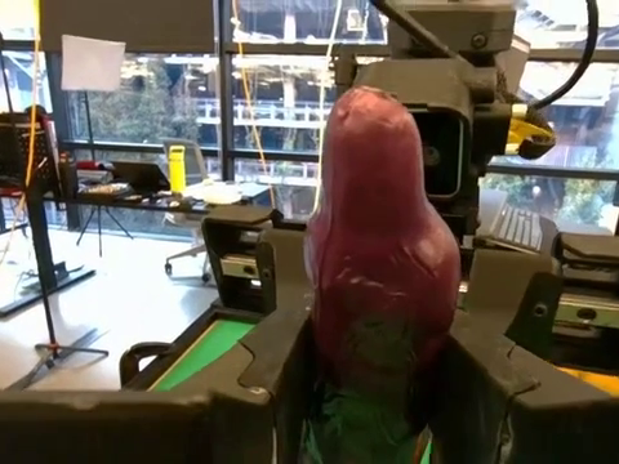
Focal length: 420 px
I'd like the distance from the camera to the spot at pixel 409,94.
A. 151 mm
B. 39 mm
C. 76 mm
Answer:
A.
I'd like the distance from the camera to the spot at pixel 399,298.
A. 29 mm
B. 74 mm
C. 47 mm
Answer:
B.
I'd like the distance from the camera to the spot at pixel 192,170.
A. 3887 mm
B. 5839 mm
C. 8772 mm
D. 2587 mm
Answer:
D.
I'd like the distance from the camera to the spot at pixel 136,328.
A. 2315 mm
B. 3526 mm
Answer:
A.
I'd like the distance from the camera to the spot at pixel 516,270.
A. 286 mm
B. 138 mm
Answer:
B.
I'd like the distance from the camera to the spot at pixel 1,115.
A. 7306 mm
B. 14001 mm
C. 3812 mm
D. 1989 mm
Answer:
D.
